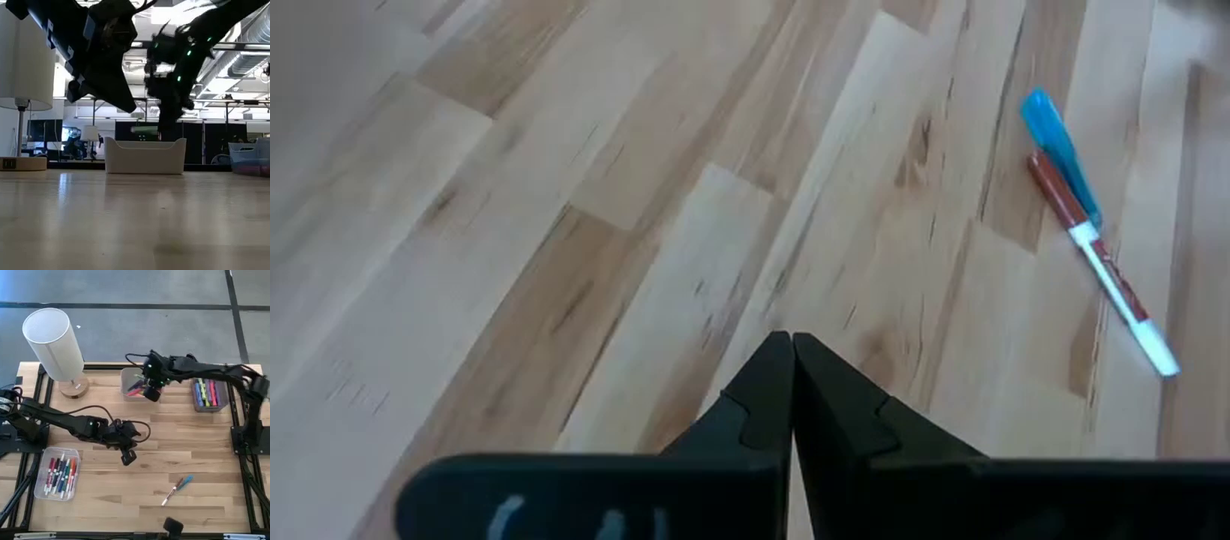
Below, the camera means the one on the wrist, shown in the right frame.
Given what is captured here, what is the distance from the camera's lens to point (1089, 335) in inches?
9.97

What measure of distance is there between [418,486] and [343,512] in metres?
0.178

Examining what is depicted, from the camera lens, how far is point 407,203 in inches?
7.46

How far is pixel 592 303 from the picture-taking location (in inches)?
7.72

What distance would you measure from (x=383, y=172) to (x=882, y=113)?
0.232 m

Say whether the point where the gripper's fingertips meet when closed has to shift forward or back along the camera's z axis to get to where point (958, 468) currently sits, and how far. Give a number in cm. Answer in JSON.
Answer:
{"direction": "back", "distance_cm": 6.9}

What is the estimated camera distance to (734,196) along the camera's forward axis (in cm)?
22.5

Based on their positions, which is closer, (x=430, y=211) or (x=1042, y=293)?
(x=430, y=211)

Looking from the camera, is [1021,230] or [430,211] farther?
[1021,230]

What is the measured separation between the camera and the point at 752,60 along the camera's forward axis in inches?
9.84

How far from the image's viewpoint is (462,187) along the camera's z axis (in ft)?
0.644

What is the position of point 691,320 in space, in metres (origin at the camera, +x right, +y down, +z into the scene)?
(-0.026, 0.019, 0.204)

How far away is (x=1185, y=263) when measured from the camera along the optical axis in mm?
286

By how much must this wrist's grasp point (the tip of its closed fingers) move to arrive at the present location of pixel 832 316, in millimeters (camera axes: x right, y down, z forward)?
(25, -1, 111)

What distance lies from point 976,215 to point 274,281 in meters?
0.303

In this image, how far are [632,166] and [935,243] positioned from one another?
5.99 inches

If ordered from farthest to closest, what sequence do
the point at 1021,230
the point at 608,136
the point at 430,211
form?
the point at 1021,230
the point at 608,136
the point at 430,211

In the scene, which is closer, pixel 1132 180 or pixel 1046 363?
pixel 1046 363

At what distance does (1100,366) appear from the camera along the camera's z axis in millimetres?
249

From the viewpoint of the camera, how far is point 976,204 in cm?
25.9

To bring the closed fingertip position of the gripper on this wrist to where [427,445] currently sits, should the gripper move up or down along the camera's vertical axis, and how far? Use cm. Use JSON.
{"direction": "down", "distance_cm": 4.1}

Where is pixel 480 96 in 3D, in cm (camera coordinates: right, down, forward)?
(-11.8, -7.7, 20.9)

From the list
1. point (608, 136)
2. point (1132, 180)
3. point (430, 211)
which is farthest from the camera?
point (1132, 180)

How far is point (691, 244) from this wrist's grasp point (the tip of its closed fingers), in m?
0.115

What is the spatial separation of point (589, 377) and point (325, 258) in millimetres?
105

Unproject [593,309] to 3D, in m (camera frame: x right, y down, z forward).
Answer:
(-0.065, 0.014, 0.196)

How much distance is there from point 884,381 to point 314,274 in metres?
0.228
